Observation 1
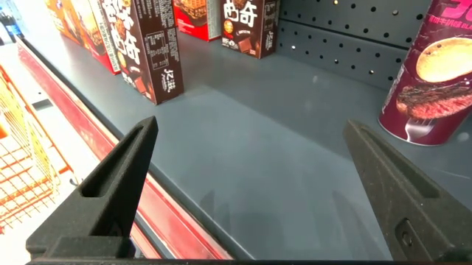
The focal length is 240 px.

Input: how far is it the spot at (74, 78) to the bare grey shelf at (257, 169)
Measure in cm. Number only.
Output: 32.2
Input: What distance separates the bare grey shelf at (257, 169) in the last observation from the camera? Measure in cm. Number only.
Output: 22.9
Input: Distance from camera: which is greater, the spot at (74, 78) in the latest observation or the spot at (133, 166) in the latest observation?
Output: spot at (74, 78) in the latest observation
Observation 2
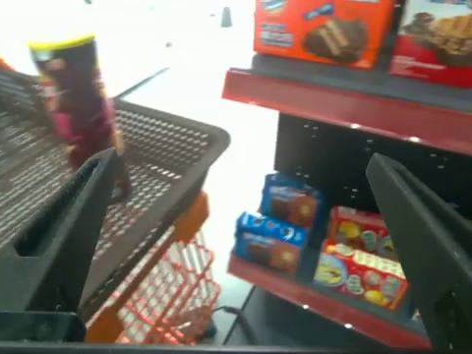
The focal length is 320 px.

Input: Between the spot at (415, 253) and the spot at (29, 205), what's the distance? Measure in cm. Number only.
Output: 45.3
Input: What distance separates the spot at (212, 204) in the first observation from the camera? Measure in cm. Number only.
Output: 20.0
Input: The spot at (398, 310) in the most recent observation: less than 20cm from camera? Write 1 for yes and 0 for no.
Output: 0
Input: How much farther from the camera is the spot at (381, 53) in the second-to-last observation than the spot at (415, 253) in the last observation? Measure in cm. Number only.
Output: 22.2
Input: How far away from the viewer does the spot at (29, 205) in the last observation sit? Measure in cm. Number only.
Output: 40.9
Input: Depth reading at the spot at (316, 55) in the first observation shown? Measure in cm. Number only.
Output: 38.7
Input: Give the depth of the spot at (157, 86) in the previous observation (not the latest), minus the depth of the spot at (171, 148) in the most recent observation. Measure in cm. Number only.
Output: -14.3
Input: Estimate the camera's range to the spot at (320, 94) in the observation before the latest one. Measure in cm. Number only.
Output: 33.0
